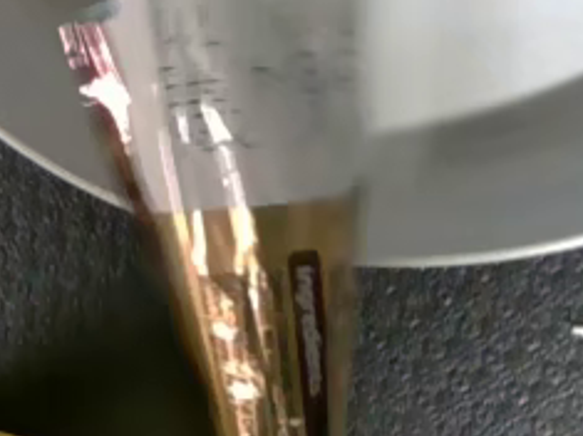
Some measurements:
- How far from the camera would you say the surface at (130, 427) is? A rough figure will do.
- ~14 cm
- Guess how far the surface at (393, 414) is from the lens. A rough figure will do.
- ~13 cm
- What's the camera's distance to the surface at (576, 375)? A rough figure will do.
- ~13 cm
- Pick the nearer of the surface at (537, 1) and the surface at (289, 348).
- the surface at (289, 348)
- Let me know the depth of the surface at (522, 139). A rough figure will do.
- ~12 cm
